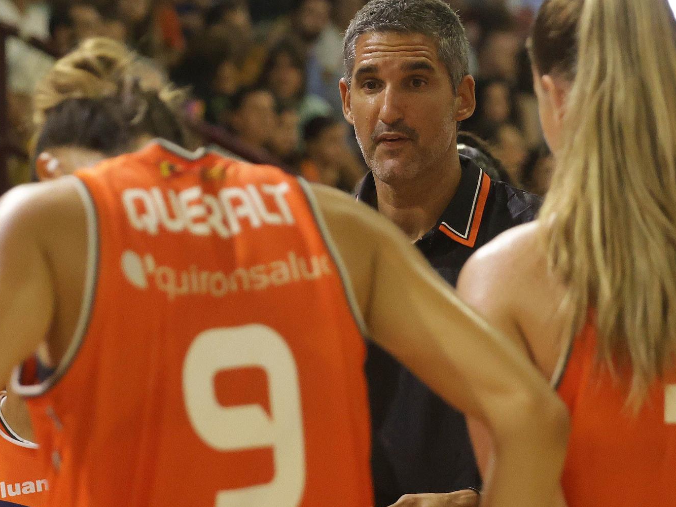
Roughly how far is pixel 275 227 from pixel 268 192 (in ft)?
0.30

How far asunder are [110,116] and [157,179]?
52cm

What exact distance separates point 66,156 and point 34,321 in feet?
2.98

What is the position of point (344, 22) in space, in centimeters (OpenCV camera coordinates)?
(4, -158, 1588)

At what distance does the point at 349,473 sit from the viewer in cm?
302

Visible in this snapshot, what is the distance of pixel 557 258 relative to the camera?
3.37m

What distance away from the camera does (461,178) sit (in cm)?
524

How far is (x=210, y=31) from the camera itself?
1328 cm

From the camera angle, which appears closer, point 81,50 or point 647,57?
point 647,57

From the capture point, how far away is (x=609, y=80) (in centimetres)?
338

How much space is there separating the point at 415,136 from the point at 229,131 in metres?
7.88

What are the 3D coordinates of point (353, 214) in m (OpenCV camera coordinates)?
(0.02, -0.05, 3.12)

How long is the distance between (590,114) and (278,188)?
0.53 metres

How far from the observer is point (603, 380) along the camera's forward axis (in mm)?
3294

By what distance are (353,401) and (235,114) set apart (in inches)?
390

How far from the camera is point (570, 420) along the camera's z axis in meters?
3.14

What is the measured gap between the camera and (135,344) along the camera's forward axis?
283 centimetres

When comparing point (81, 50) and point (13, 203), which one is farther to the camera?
point (81, 50)

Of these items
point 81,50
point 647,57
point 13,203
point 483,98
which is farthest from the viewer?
point 483,98

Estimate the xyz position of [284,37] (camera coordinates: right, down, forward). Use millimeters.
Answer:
(-317, -1274, 13731)

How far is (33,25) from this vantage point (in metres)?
12.0

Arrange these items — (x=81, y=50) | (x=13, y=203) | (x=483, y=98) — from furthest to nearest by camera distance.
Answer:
1. (x=483, y=98)
2. (x=81, y=50)
3. (x=13, y=203)

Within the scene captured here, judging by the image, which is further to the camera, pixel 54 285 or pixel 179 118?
pixel 179 118
